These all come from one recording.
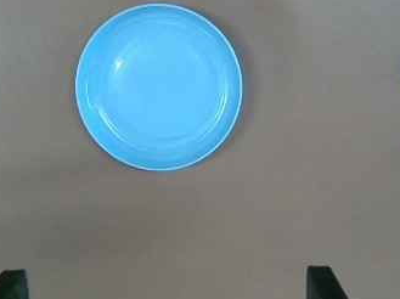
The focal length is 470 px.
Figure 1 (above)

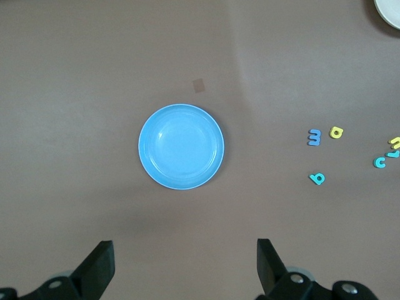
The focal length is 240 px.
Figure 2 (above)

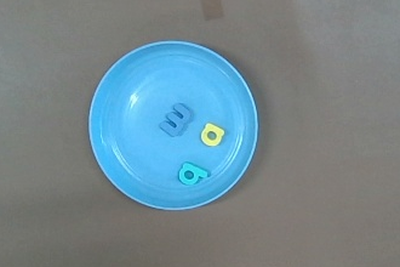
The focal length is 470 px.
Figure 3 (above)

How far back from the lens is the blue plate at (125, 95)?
55.9 cm
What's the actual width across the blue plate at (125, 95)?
19.9 cm
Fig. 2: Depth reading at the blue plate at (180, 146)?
57.1 cm
